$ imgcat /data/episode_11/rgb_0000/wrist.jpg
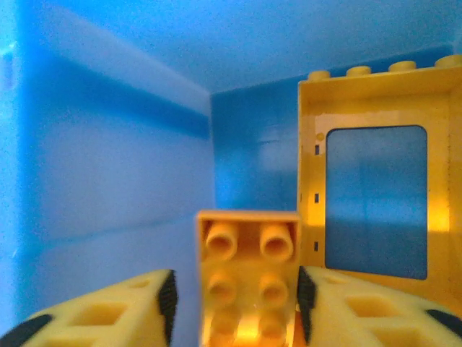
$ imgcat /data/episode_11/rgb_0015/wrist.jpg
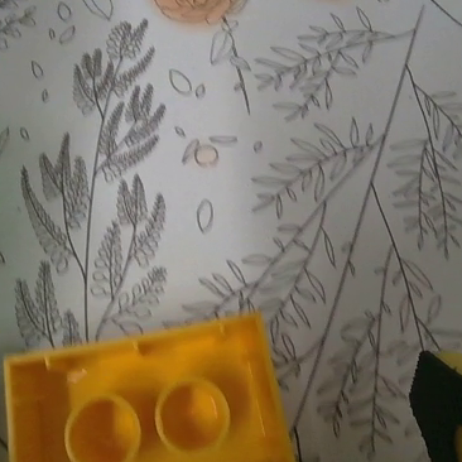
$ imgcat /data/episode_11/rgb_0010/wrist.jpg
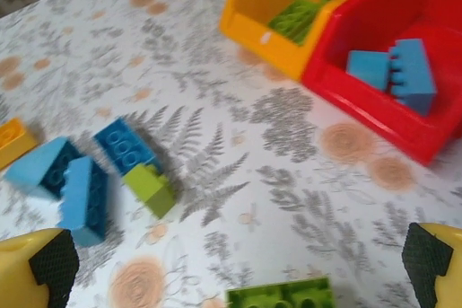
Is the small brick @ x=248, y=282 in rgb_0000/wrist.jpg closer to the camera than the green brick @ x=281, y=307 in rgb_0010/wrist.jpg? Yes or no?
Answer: yes
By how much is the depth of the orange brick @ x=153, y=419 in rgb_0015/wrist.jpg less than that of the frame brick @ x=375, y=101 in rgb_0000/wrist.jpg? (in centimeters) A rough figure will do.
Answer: 4 centimetres
